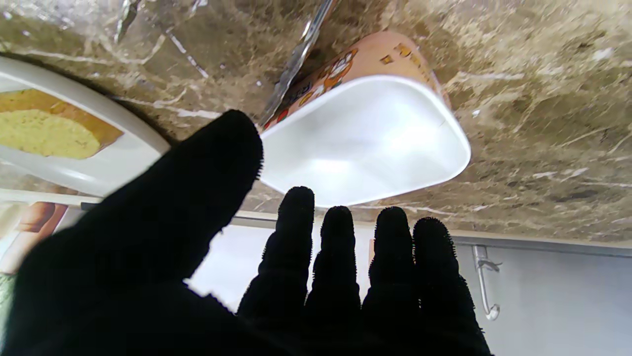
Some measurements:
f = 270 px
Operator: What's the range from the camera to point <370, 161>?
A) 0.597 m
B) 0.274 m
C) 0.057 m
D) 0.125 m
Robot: B
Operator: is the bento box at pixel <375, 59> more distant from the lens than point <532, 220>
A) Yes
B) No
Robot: B
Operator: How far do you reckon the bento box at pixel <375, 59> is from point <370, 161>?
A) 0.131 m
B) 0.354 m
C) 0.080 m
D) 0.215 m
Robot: A
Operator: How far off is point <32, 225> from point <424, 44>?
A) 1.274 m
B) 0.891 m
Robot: B
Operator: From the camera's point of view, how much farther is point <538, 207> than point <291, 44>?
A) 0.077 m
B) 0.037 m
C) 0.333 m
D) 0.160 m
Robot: D
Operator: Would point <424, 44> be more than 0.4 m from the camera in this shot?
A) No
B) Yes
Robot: A
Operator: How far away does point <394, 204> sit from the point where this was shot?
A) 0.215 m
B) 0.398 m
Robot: B
